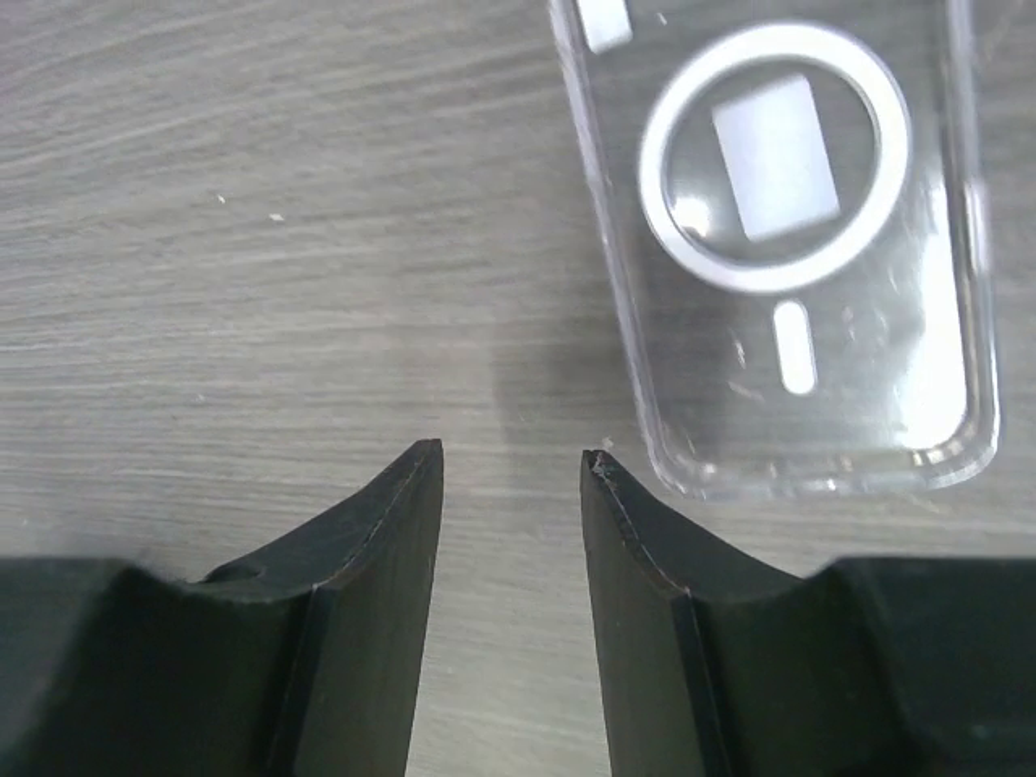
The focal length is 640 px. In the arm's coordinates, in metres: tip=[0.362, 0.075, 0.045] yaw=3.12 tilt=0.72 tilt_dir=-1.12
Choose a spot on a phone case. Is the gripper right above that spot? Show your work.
Phone case: pixel (782, 146)
Where the gripper would land: (551, 427)
Gap right in the image ≈ 0.052 m
Gap up in the image ≈ 0.072 m
Image right, in the arm's axes = (cos(yaw), sin(yaw)) = (cos(3.12), sin(3.12)) = (-1.000, 0.022)
Image up, in the arm's axes = (-sin(yaw), cos(yaw)) = (-0.022, -1.000)
Move = gap right × image right + gap up × image up = 0.052 × (-1.000, 0.022) + 0.072 × (-0.022, -1.000) = (-0.054, -0.071) m
Goal = tip + move = (0.362, 0.075) + (-0.054, -0.071) = (0.308, 0.004) m
Length of the move = √((-0.054)² + (-0.071)²) = 0.089 m
Lined up (within 0.02 m)? 0.089 ≥ 0.02, so no
